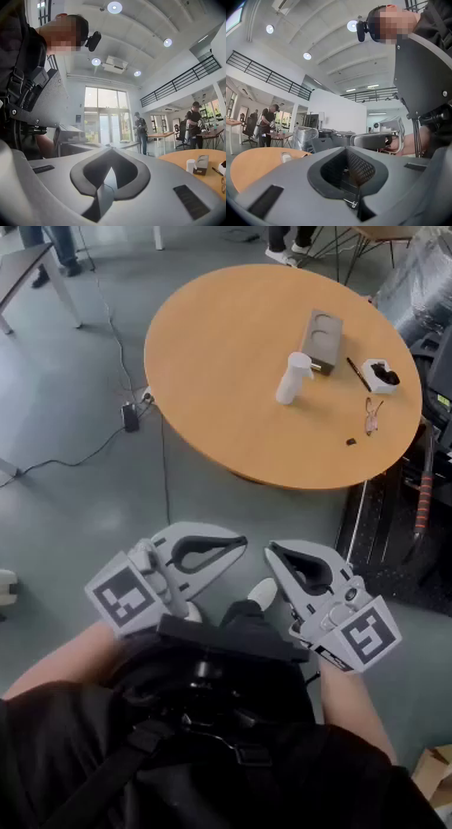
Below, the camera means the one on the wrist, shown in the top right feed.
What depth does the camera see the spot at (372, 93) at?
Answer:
Around 4.58 m
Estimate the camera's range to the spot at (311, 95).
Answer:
Around 5.69 m
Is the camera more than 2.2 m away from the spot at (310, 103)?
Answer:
Yes
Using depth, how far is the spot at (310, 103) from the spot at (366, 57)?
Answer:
Around 6.03 m
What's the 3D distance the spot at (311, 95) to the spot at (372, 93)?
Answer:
Around 5.17 m
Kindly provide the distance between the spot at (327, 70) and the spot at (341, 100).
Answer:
Around 4.91 m
